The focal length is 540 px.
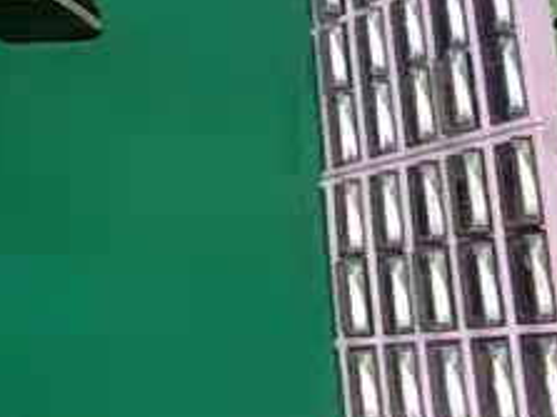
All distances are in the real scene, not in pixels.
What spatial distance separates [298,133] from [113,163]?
21.3 centimetres

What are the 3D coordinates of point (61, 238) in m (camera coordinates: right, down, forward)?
(-0.127, 0.018, 0.341)

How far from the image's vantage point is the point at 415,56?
49.9 cm

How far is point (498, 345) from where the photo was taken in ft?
1.36

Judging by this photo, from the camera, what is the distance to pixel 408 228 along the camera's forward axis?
47.9 cm

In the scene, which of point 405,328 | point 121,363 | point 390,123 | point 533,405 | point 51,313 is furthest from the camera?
point 390,123

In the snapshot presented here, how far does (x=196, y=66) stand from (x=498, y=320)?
0.32 m

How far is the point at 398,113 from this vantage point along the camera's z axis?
19.98 inches

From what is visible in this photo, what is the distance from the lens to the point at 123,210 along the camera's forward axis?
378 millimetres

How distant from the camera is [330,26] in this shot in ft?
1.87

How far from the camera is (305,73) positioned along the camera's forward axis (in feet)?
1.88

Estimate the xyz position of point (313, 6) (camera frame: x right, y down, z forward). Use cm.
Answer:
(3.9, -21.6, 58.9)

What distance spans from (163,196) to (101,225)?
2.19 inches

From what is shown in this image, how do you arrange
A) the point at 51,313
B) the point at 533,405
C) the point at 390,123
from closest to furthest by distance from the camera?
1. the point at 51,313
2. the point at 533,405
3. the point at 390,123

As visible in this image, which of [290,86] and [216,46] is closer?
[216,46]

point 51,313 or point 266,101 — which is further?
point 266,101

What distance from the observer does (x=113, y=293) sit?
358mm

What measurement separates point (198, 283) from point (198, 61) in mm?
181

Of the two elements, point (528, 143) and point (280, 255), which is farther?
point (280, 255)

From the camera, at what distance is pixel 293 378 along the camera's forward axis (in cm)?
46.9

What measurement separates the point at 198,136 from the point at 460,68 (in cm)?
23.0

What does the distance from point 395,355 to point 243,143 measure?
0.23 meters

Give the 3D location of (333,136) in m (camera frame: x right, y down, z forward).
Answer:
(0.058, -0.074, 0.555)
